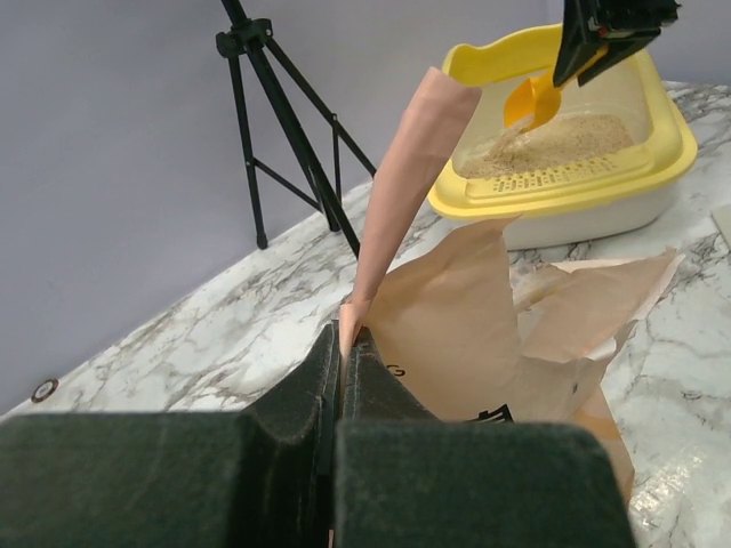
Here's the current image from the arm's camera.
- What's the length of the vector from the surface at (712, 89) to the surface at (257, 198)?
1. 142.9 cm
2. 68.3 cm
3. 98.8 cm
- 2
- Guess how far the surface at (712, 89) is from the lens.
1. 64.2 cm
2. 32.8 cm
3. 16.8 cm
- 1
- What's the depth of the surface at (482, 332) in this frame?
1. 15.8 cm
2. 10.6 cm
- 1
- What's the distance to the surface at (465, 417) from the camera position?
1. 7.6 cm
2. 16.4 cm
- 2
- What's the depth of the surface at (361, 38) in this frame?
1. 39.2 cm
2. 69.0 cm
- 2
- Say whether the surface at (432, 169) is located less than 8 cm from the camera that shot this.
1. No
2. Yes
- 1
